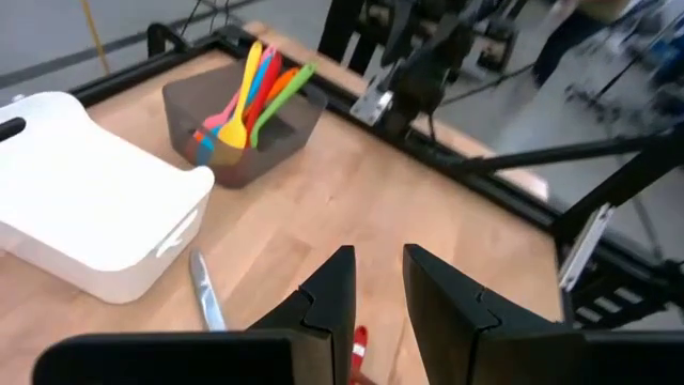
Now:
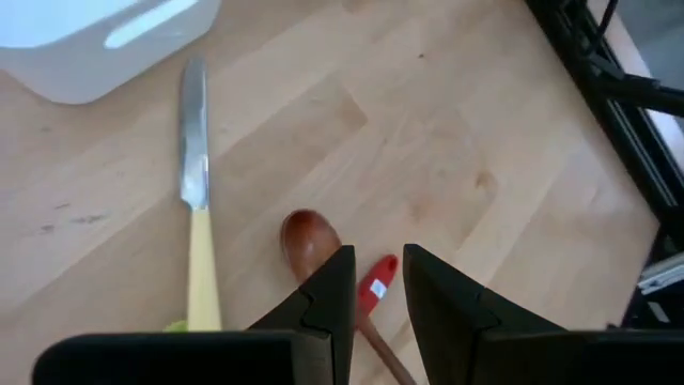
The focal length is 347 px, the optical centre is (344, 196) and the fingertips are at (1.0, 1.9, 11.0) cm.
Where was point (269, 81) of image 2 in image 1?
[242, 247]
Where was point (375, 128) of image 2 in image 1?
[319, 250]
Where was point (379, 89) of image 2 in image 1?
[312, 226]
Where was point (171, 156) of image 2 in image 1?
[194, 313]
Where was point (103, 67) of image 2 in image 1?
[150, 271]
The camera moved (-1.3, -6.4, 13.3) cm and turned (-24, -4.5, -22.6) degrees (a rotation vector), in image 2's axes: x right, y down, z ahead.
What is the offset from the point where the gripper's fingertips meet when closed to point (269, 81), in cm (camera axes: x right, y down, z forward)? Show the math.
Match in image 1: (242, 247)
Lens distortion: small
With the camera's turn undone = (242, 247) rotated by (24, 4.5, 22.6) degrees = (284, 63)
Parallax in y = 63 − 81 = -18 px
Pixels from centre = 63 − 196 = -133 px
Depth = (focal length × move down − pixels from centre × move ahead) / parallax = (347 × (-6.4) − (-133) × 13.3) / (-18) = (-2220.8 − (-1768.9)) / (-18) = -451.9 / (-18) = 25.1 cm
Right of the camera = (x − centre x) × depth / focal length = (269 − 344) × 25.1 / 347 = -5.4 cm
Down from the camera = (y − centre y) × depth / focal length = (81 − 196) × 25.1 / 347 = -8.3 cm
Offset = (right, down, depth) − fingertips = (-5.4, -8.3, 25.1) − (1.0, 1.9, 11.0) = (-6.4, -10.2, 14.1) cm
Between the fingers? no
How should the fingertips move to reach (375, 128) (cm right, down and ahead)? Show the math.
Match in image 1: (319, 250)
Lens distortion: small
With the camera's turn undone = (319, 250) rotated by (24, 4.5, 22.6) degrees = (356, 97)
Parallax in y = 97 − 128 = -31 px
Pixels from centre = 97 − 196 = -99 px
Depth = (focal length × move down − pixels from centre × move ahead) / parallax = (347 × (-6.4) − (-99) × 13.3) / (-31) = (-2220.8 − (-1316.7)) / (-31) = -904.1 / (-31) = 29.2 cm
Right of the camera = (x − centre x) × depth / focal length = (375 − 344) × 29.2 / 347 = 2.6 cm
Down from the camera = (y − centre y) × depth / focal length = (128 − 196) × 29.2 / 347 = -5.7 cm
Offset = (right, down, depth) − fingertips = (2.6, -5.7, 29.2) − (1.0, 1.9, 11.0) = (1.6, -7.6, 18.2) cm
Between the fingers? no
